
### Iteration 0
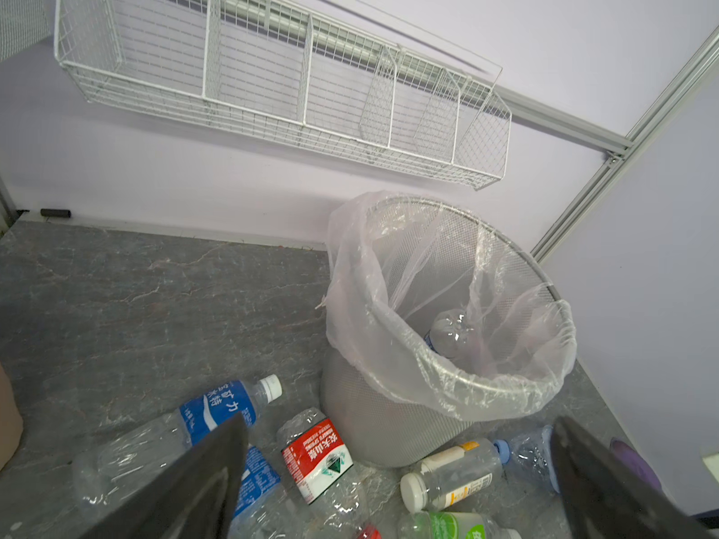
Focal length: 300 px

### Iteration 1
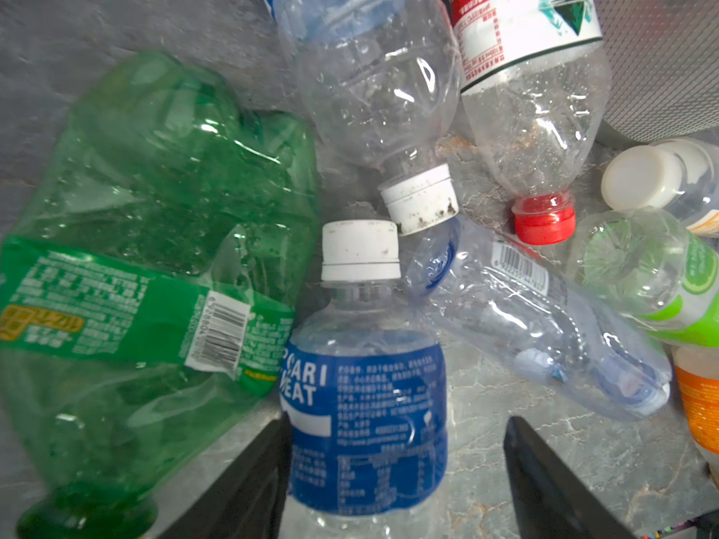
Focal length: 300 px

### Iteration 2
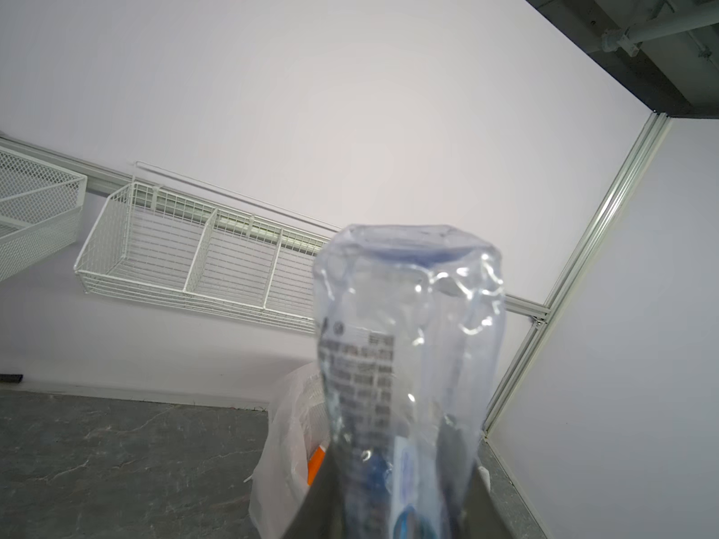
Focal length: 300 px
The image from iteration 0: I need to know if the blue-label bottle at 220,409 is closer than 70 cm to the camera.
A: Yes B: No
A
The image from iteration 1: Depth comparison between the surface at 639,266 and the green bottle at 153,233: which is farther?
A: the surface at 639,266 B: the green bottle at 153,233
A
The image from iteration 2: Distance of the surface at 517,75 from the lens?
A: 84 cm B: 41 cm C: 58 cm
C
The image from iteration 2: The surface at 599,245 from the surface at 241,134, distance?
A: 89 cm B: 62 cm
A
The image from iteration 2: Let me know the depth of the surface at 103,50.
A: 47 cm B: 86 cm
A
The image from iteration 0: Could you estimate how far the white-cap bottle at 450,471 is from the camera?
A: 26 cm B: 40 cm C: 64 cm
B
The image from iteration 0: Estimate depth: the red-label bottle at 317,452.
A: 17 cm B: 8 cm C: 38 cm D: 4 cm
C
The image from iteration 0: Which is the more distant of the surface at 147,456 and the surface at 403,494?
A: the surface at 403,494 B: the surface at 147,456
A
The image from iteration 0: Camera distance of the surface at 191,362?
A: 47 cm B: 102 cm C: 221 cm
A
